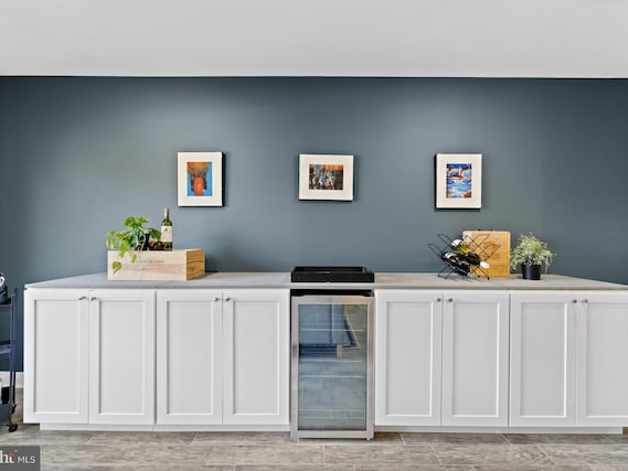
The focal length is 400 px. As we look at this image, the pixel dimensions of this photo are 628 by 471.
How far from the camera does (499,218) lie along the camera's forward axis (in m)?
3.03

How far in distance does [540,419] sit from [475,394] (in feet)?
1.36

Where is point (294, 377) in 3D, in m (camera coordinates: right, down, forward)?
(-0.12, 0.85, 2.39)

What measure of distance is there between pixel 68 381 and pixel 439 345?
2237 mm

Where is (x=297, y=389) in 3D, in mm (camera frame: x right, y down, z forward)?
(-98, 925, 2393)

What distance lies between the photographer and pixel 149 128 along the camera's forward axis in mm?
3058

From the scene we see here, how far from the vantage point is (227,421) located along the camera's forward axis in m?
2.41

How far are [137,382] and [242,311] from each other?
76 cm

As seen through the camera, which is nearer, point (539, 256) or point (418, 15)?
point (418, 15)

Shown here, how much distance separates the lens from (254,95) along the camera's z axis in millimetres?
3044

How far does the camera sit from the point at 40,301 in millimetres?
2414

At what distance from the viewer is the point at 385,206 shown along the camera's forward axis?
3031 millimetres

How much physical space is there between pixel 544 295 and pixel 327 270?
138 cm

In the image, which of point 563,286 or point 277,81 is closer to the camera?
point 563,286

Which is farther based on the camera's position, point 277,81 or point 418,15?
point 277,81

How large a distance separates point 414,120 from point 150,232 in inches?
81.4

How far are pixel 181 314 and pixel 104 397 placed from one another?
0.68 meters

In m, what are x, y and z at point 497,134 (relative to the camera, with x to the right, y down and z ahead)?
(1.39, -0.77, 3.03)

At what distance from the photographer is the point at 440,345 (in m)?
2.39

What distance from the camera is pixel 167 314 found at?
2411mm

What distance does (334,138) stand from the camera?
3036 mm
